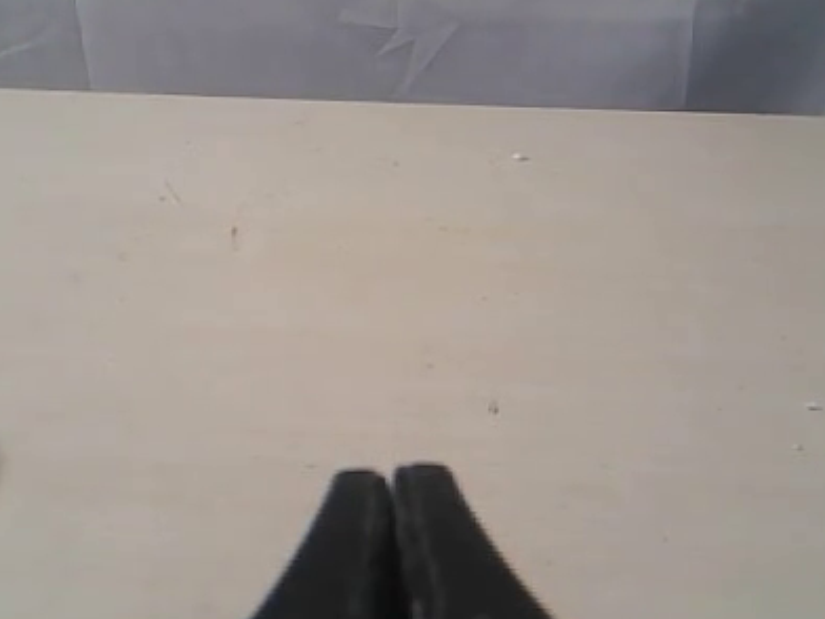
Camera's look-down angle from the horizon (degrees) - 34 deg
